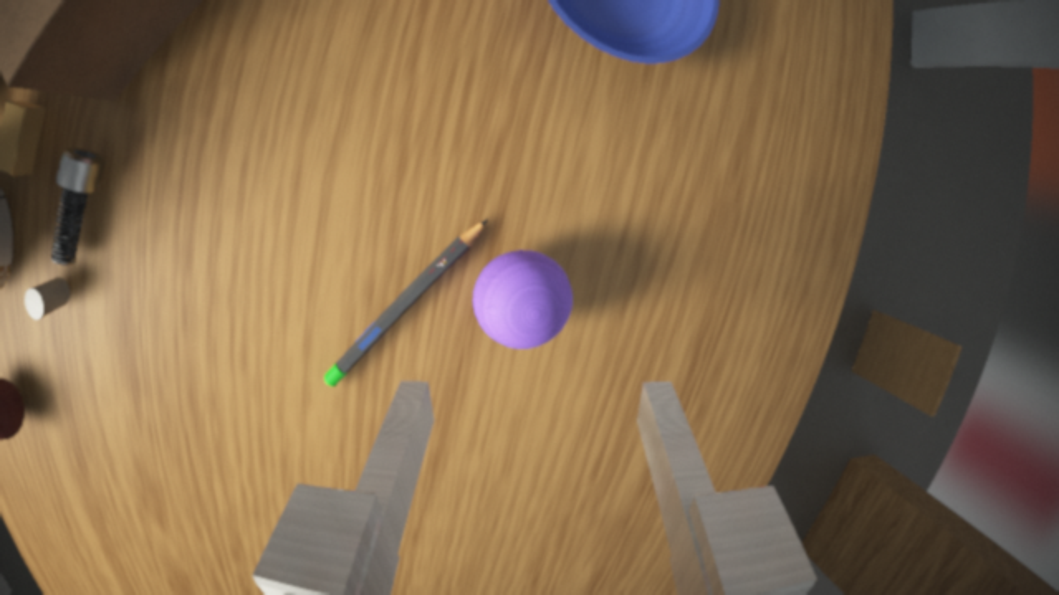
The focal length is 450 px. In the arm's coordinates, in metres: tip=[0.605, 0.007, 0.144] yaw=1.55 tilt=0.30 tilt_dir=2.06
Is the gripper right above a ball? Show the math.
Ball: at (523, 299)
Where the gripper would land: (498, 332)
Gap right in the picture ≈ 0.010 m
Gap up in the picture ≈ 0.014 m
Picture right, in the arm's axes = (cos(yaw), sin(yaw)) = (cos(1.55), sin(1.55)) = (0.021, 1.000)
Picture up, in the arm's axes = (-sin(yaw), cos(yaw)) = (-1.000, 0.021)
Move = gap right × picture right + gap up × picture up = 0.010 × (0.021, 1.000) + 0.014 × (-1.000, 0.021) = (-0.014, 0.010) m
New position = tip + move = (0.605, 0.007) + (-0.014, 0.010) = (0.591, 0.017) m
Length of the move = √((-0.014)² + 0.010²) = 0.017 m
Lined up (within 0.02 m)? 0.017 < 0.02, so yes
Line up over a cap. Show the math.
Cap: at (47, 298)
Where the gripper would land: (498, 332)
Gap right in the picture ≈ -0.235 m
Gap up in the picture ≈ 0.027 m
Picture right, in the arm's axes = (cos(yaw), sin(yaw)) = (cos(1.55), sin(1.55)) = (0.021, 1.000)
Picture up, in the arm's axes = (-sin(yaw), cos(yaw)) = (-1.000, 0.021)
Move = gap right × picture right + gap up × picture up = -0.235 × (0.021, 1.000) + 0.027 × (-1.000, 0.021) = (-0.032, -0.234) m
New position = tip + move = (0.605, 0.007) + (-0.032, -0.234) = (0.573, -0.227) m
Length of the move = √((-0.032)² + (-0.234)²) = 0.236 m
Lined up already (within 0.02 m)? 0.236 ≥ 0.02, so no
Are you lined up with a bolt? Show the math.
Bolt: at (73, 200)
Where the gripper would land: (498, 332)
Gap right in the picture ≈ -0.204 m
Gap up in the picture ≈ 0.072 m
Picture right, in the arm's axes = (cos(yaw), sin(yaw)) = (cos(1.55), sin(1.55)) = (0.021, 1.000)
Picture up, in the arm's axes = (-sin(yaw), cos(yaw)) = (-1.000, 0.021)
Move = gap right × picture right + gap up × picture up = -0.204 × (0.021, 1.000) + 0.072 × (-1.000, 0.021) = (-0.076, -0.202) m
New position = tip + move = (0.605, 0.007) + (-0.076, -0.202) = (0.529, -0.195) m
Length of the move = √((-0.076)² + (-0.202)²) = 0.216 m
Lined up (within 0.02 m)? 0.216 ≥ 0.02, so no
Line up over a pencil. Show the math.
Pencil: at (402, 304)
Where the gripper would land: (498, 332)
Gap right in the picture ≈ -0.038 m
Gap up in the picture ≈ 0.006 m
Picture right, in the arm's axes = (cos(yaw), sin(yaw)) = (cos(1.55), sin(1.55)) = (0.021, 1.000)
Picture up, in the arm's axes = (-sin(yaw), cos(yaw)) = (-1.000, 0.021)
Move = gap right × picture right + gap up × picture up = -0.038 × (0.021, 1.000) + 0.006 × (-1.000, 0.021) = (-0.007, -0.038) m
New position = tip + move = (0.605, 0.007) + (-0.007, -0.038) = (0.598, -0.031) m
Length of the move = √((-0.007)² + (-0.038)²) = 0.039 m
Lined up already (within 0.02 m)? 0.039 ≥ 0.02, so no
